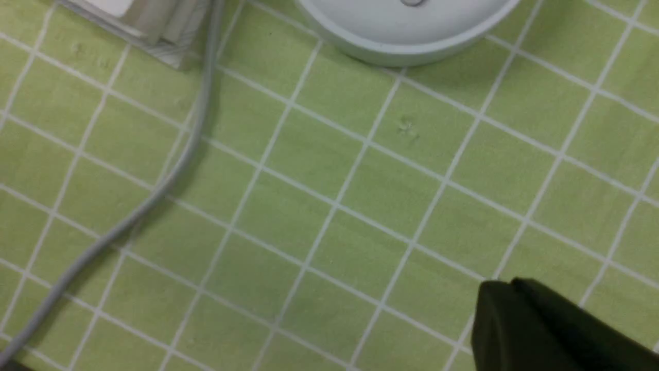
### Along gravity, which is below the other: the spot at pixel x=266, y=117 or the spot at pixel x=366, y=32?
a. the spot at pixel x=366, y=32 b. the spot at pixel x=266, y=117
b

